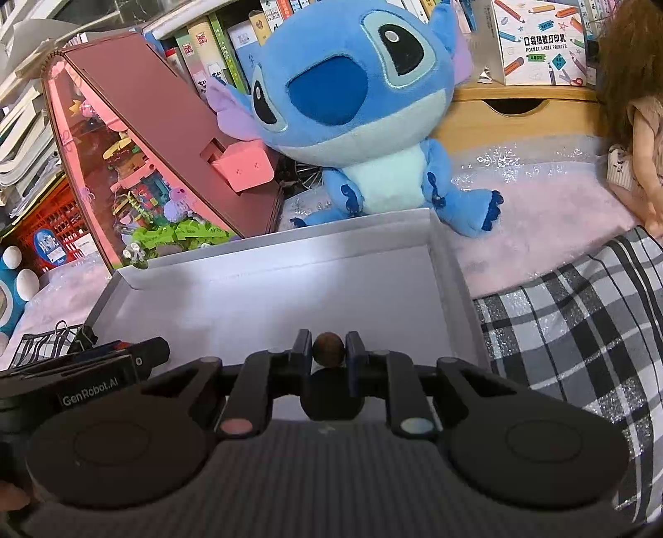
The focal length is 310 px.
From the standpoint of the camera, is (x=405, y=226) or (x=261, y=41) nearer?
(x=405, y=226)

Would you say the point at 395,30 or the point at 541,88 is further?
the point at 541,88

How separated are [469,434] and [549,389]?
0.113 m

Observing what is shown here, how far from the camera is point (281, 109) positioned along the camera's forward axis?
17.2cm

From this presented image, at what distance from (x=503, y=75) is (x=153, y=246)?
1.229 feet

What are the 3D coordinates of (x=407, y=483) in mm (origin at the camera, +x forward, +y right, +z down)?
(40, 13, 36)

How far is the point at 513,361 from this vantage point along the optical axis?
0.138 metres

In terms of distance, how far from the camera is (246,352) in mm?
184

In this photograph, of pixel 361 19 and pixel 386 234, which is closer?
pixel 361 19

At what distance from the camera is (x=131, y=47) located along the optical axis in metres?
0.177

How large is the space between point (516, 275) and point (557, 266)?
0.033m

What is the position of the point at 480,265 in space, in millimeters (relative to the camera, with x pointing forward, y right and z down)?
(193, 104, 1)

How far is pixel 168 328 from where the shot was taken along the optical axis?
0.714 feet

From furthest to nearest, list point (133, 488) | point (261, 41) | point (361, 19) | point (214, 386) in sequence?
point (261, 41)
point (361, 19)
point (214, 386)
point (133, 488)

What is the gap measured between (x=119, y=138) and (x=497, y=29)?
357 millimetres

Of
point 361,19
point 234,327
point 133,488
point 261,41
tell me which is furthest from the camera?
point 261,41

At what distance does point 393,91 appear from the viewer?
0.499 ft

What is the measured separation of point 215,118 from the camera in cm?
24.9

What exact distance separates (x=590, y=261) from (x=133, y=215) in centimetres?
37.1

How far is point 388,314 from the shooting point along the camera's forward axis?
0.589ft

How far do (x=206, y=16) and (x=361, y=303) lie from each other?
317 mm

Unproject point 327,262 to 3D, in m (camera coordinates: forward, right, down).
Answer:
(0.224, -0.001, -0.001)

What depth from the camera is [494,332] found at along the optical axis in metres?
0.154
